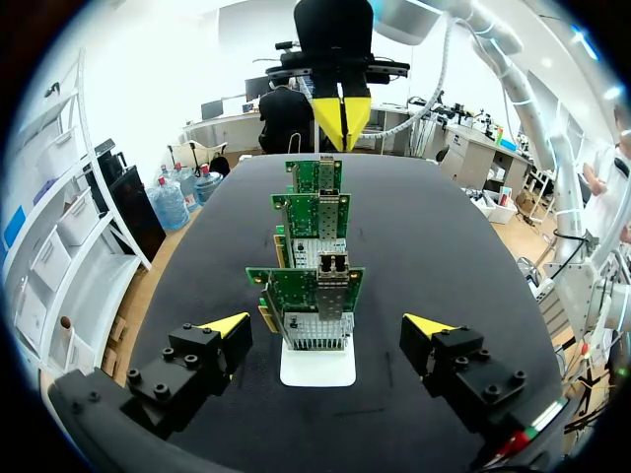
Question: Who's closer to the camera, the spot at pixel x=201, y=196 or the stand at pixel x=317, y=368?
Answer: The stand at pixel x=317, y=368.

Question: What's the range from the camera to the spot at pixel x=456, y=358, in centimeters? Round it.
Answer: 6 centimeters.

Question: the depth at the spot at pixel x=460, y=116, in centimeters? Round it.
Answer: 149 centimeters.

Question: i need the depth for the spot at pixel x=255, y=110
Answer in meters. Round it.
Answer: 1.96 meters.

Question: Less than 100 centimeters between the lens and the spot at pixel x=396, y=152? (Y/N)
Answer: N.

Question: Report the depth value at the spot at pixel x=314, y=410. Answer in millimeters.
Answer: 159 millimeters.

